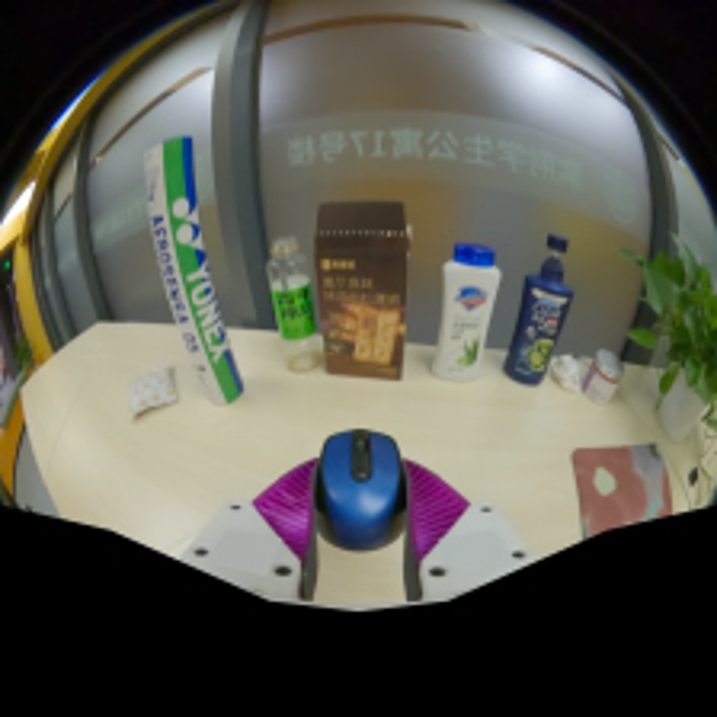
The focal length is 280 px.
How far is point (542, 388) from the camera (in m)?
0.39
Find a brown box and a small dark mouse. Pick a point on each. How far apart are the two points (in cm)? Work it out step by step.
Brown box: pixel (363, 248), depth ≈ 31.9 cm
Small dark mouse: pixel (360, 500), depth ≈ 11.1 cm
Offset in the image plane ≈ 19.4 cm
Depth offset = 31.9 - 11.1 = 20.8 cm
Total distance = √(offset in the image plane² + depth offset²) = √(19.4² + 20.8²) = 28.4 cm
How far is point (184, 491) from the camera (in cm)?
26.6
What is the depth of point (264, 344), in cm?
53.4
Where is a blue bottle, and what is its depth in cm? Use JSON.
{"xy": [545, 299], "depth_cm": 31.4}
